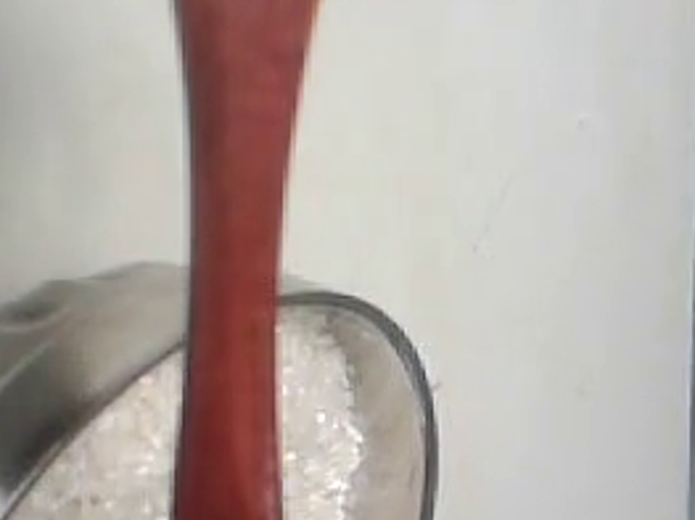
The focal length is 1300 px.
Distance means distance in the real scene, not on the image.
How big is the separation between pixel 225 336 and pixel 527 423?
1.232 ft

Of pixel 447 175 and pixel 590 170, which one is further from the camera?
pixel 590 170

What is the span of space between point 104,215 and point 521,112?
169 millimetres

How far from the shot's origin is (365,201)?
0.34 m

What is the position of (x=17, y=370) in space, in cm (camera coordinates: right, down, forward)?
(-4.7, 1.6, 18.0)

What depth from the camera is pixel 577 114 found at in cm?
41.9

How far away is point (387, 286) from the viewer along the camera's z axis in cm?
35.7

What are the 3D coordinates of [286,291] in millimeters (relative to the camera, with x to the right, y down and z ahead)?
(-9, 5, 201)

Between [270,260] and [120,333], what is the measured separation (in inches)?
3.40

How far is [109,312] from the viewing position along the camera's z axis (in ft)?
0.62

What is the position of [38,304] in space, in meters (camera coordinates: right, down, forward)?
(-0.048, 0.007, 0.201)

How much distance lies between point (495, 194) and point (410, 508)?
14.7cm

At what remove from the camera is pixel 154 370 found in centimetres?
18.6

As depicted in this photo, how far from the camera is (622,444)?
55.3 cm

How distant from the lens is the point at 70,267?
25.3cm

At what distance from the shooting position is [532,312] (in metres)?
0.44

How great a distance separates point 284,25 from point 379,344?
0.14 metres

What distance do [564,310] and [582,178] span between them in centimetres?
5.0

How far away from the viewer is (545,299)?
44.5 centimetres
